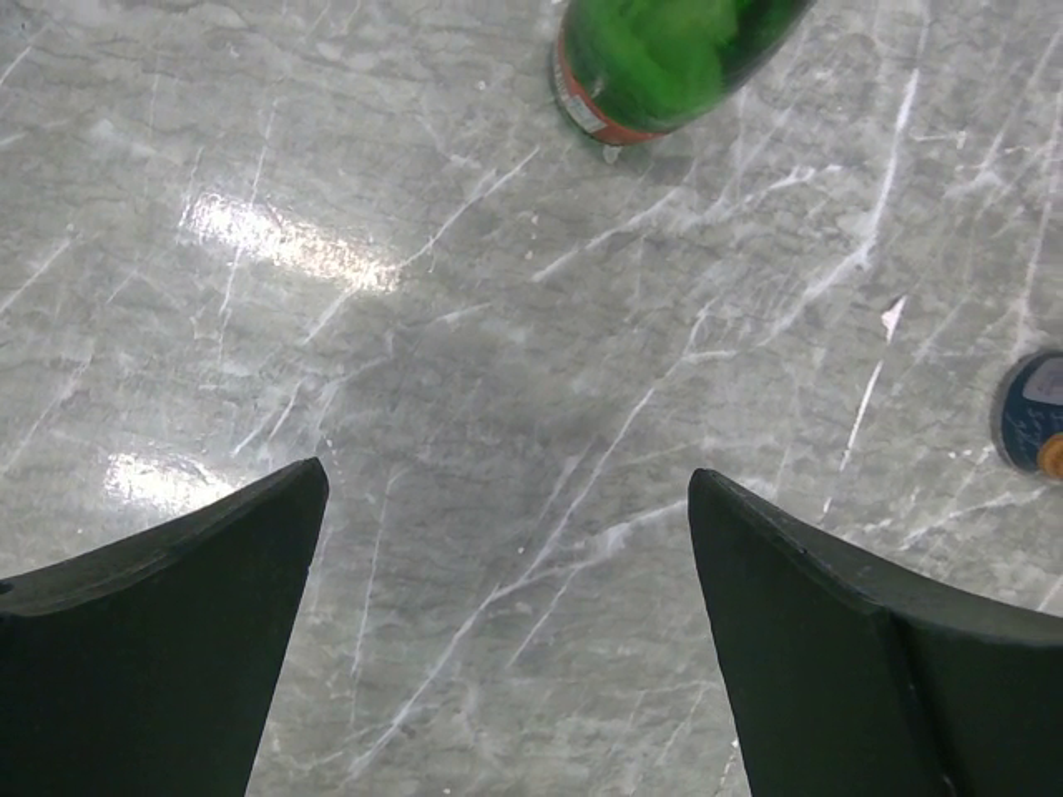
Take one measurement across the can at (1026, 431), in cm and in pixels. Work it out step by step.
Actual size ≈ 6.5 cm
Endpoints: (1026, 356), (1026, 472)
Size in pixels = 472 - 356 = 116 px
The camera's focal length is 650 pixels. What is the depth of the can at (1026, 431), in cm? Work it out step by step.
Distance = focal length × actual size / size in pixels = 650 × 6.5 / 116 = 36.4 cm
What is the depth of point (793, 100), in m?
0.31
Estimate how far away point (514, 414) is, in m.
0.30
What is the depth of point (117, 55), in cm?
24.4
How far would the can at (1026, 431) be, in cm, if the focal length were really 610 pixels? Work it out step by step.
Distance = focal length × actual size / size in pixels = 610 × 6.5 / 116 = 34.2 cm
